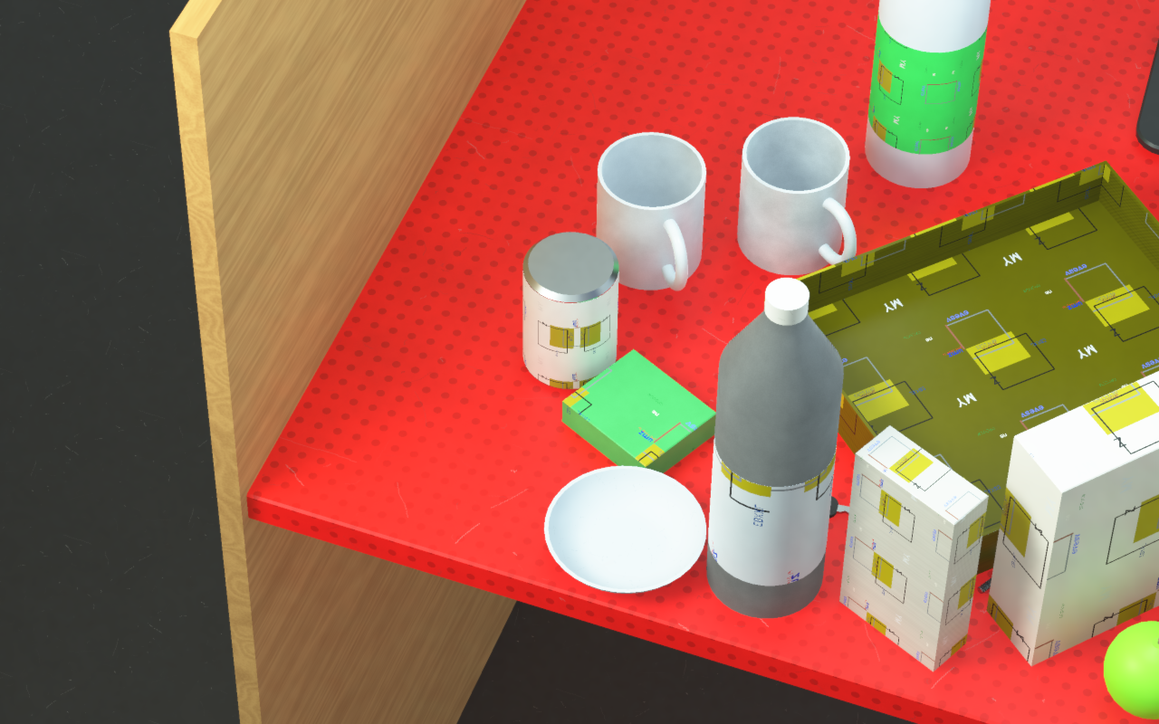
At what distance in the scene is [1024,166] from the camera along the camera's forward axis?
2.992 m

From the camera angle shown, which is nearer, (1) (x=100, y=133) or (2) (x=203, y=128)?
(2) (x=203, y=128)

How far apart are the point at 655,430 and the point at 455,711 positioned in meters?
0.905

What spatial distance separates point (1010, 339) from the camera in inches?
112.58

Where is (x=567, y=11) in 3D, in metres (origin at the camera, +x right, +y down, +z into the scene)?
(-0.011, -0.303, 3.109)

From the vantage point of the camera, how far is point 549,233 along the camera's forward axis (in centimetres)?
293.5

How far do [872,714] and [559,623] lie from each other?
336mm

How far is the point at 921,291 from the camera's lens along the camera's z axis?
9.490ft

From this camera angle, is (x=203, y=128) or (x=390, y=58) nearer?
(x=203, y=128)

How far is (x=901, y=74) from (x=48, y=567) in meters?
1.259

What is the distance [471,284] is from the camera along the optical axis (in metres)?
2.896

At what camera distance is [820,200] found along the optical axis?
9.342ft

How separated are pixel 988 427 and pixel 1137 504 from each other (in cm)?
25.2

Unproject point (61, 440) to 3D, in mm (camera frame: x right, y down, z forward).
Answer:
(-555, 84, 3854)

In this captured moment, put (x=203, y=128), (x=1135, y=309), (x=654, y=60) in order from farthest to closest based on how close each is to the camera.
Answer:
(x=654, y=60) > (x=1135, y=309) > (x=203, y=128)

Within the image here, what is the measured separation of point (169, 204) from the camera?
13.406ft

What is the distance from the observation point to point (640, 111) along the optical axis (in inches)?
119.24
